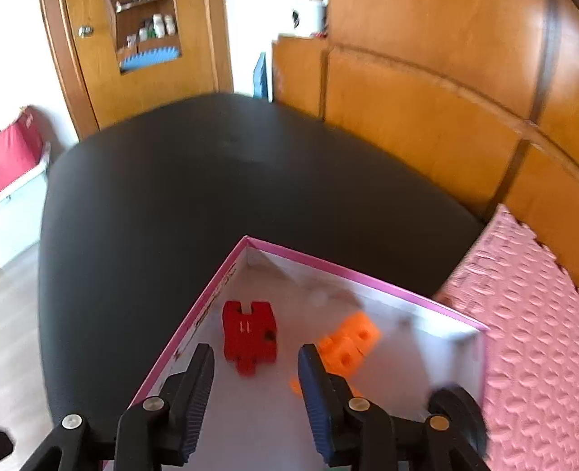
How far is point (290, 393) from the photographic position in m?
0.143

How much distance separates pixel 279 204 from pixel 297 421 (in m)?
0.241

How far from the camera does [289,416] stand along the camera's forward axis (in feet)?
0.436

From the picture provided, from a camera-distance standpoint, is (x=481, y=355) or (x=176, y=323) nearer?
(x=481, y=355)

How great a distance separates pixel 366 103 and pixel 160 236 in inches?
16.36

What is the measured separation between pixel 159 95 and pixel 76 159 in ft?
3.953

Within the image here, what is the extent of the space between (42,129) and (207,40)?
42.72 inches

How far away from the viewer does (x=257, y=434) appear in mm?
124

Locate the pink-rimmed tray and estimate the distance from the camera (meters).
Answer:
(357, 275), 0.177 meters

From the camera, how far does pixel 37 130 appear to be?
912 mm

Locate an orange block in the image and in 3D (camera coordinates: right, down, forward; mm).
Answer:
(350, 340), at (35, 58, 146)

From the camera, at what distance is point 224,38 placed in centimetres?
139.5

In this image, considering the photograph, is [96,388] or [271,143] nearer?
[96,388]

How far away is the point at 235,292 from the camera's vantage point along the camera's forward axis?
18.6cm

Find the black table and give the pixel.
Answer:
[180,197]

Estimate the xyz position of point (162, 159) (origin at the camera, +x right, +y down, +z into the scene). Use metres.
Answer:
(-0.205, -0.132, 0.417)

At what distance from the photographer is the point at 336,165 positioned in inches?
15.95

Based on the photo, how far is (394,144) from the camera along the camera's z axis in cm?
45.7

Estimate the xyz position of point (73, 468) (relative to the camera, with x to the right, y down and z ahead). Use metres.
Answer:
(-0.049, 0.053, 0.032)

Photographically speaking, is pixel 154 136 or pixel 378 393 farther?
pixel 154 136

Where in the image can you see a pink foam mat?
(546, 346)
